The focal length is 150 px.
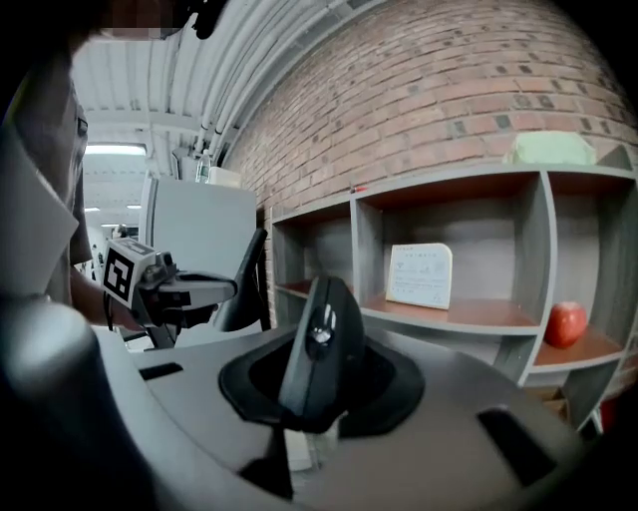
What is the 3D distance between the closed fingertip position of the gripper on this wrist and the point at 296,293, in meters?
0.313

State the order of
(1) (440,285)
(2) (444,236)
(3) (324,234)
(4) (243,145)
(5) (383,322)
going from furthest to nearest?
(4) (243,145)
(3) (324,234)
(5) (383,322)
(2) (444,236)
(1) (440,285)

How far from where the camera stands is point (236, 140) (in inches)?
58.75

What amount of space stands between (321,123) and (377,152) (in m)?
0.324

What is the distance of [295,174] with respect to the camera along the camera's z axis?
2.086 ft

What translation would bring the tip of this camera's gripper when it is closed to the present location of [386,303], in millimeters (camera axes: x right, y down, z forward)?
(130, 51, 169)

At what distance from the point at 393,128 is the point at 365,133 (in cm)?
9.2

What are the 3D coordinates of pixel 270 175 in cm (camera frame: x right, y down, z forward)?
(-31.6, -45.1, 80.4)

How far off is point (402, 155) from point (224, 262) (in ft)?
2.683

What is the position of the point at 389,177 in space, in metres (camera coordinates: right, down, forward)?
(0.174, -0.198, 0.358)

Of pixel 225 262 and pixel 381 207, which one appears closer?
pixel 381 207

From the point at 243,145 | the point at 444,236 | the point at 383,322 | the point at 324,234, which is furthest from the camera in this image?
the point at 243,145

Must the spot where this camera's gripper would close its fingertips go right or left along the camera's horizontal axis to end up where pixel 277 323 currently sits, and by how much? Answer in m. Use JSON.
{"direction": "left", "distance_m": 0.156}

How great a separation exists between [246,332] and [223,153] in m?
2.822

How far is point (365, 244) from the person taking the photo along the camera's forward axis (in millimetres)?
292

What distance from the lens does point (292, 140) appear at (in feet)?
2.122

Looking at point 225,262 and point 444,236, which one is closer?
point 444,236

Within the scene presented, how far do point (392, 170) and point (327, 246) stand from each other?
303 millimetres

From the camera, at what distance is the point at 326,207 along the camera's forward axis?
0.318m

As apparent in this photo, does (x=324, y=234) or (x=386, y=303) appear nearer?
(x=386, y=303)

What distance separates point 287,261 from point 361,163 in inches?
16.04

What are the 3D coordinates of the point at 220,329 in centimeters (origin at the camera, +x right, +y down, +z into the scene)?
(-24.9, 18.9, 29.4)

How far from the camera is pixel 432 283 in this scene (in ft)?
0.771

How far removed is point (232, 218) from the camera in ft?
2.220

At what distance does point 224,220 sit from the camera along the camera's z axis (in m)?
0.647

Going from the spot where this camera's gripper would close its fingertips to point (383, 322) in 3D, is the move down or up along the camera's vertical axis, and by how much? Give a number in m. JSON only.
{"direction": "down", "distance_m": 0.144}

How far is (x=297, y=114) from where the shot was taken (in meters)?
0.616
